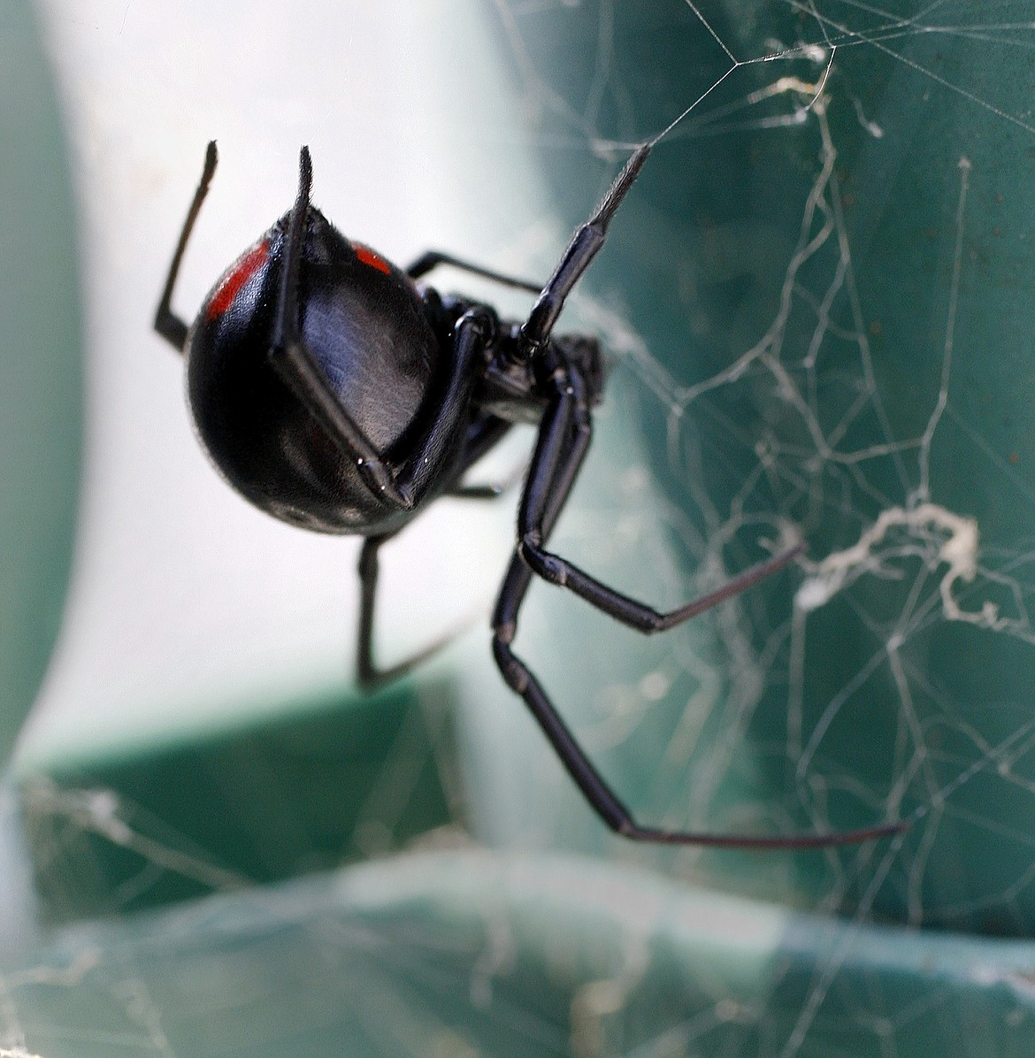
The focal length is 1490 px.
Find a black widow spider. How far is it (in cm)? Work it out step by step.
Position in the image: (414, 422)
Endpoints: (197, 189), (826, 840)
Apparent span = sqrt((826 - 197)**2 + (840 - 189)**2) = 905 px
Physical span ~ 2.8 cm
Distance = focal length * physical span / apparent span = 1490 * 2.8 / 905 = 4.6 cm
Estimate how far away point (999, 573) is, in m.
0.05
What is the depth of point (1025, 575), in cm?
4.6
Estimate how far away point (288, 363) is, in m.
0.04
